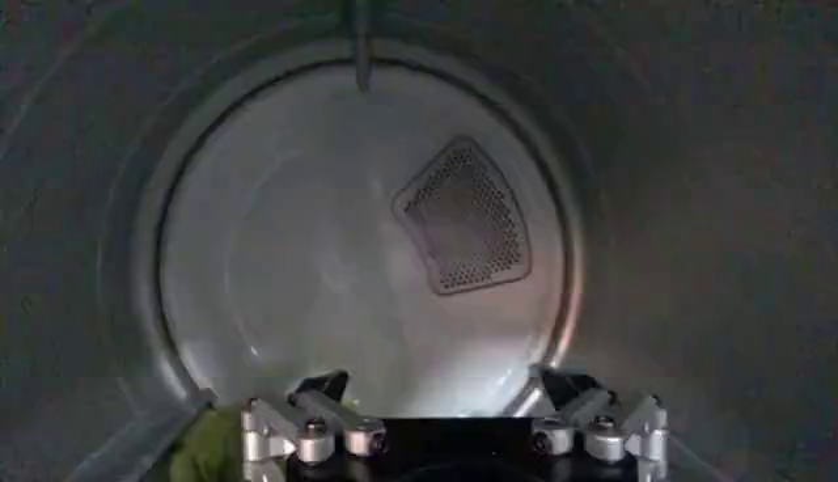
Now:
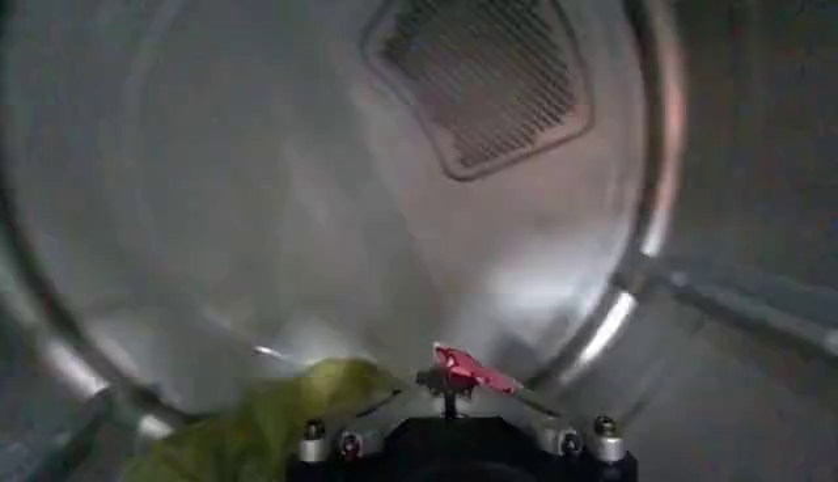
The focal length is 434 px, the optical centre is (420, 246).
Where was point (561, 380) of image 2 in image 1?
hidden
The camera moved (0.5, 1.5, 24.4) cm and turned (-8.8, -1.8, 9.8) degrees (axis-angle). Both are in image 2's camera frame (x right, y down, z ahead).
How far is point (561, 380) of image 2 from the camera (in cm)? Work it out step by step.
Same point in image 1: hidden, so can't triangulate
Estimated depth ≈ 39.2 cm
